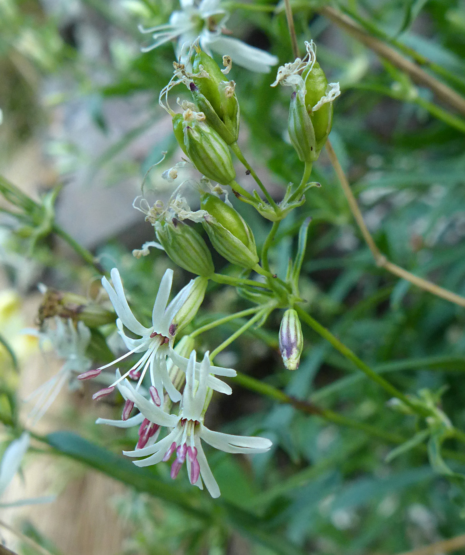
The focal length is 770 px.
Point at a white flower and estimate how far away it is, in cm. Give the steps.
Location: (152, 340)
Edge pixels: (115, 268), (180, 397)
Span in pixels = √((180 − 115)² + (397 − 268)²) = 144 px
Actual span ≈ 1.5 cm
Depth = focal length × actual span ÷ span in pixels = 770 × 1.5 ÷ 144 = 8.0 cm
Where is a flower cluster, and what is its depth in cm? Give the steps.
Location: (170, 383)
Edge pixels: (116, 270), (213, 496)
Span in pixels = √((213 − 116)² + (496 − 270)²) = 246 px
Actual span ≈ 2.5 cm
Depth = focal length × actual span ÷ span in pixels = 770 × 2.5 ÷ 246 = 7.8 cm
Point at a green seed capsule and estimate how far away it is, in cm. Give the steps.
Location: (215, 97)
Edge pixels: (196, 50), (233, 141)
Span in pixels = √((233 − 196)² + (141 − 50)²) = 98 px
Actual span ≈ 1.0 cm
Depth = focal length × actual span ÷ span in pixels = 770 × 1.0 ÷ 98 = 7.9 cm
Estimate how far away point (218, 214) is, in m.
0.082
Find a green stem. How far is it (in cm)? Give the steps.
Location: (357, 360)
Edge pixels: (295, 308), (428, 414)
Span in pixels = √((428 − 295)² + (414 − 308)²) = 170 px
Actual span ≈ 2.1 cm
Depth = focal length × actual span ÷ span in pixels = 770 × 2.1 ÷ 170 = 9.5 cm
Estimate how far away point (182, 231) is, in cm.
8.2
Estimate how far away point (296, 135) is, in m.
0.082
